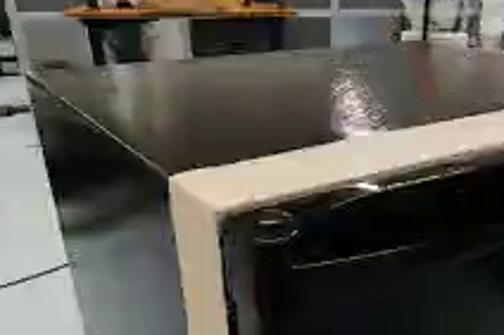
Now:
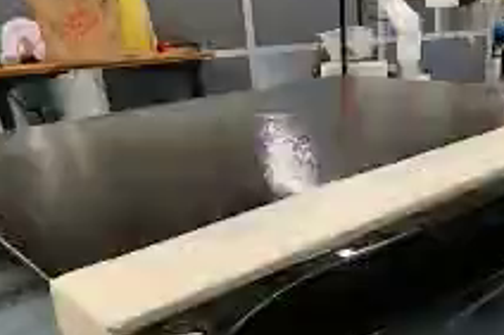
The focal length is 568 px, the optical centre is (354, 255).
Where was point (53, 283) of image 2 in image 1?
[171, 180]
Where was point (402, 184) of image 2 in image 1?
[463, 134]
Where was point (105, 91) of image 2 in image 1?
[190, 40]
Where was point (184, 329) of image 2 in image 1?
[273, 216]
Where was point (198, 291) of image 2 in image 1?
[283, 194]
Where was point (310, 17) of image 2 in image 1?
out of view
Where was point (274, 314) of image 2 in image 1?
[342, 215]
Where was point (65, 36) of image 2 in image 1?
out of view
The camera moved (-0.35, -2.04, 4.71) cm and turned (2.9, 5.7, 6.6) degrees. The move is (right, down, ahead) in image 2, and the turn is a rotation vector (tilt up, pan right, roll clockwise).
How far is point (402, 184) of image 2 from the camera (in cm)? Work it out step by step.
Same point in image 1: (463, 134)
Lens distortion: small
With the camera's turn undone = (463, 134) rotated by (-2.9, -5.7, -6.6) degrees = (392, 157)
Shift in y = 157 - 184 = -27 px
Pixels from centre = 157 - 255 = -98 px
Depth = (focal length * move down - pixels from centre * move ahead) / shift = (568 * (-2.04) - (-98) * 4.71) / (-27) = (-1158.72 - (-461.58)) / (-27) = -697.14 / (-27) = 25.8 cm
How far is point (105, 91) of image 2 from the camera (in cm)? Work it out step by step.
Same point in image 1: (190, 40)
Lens distortion: small
With the camera's turn undone = (190, 40) rotated by (-2.9, -5.7, -6.6) degrees = (107, 89)
Shift in x = 107 - 105 = 2 px, too small to triangulate
Depth ~ 285.8 cm
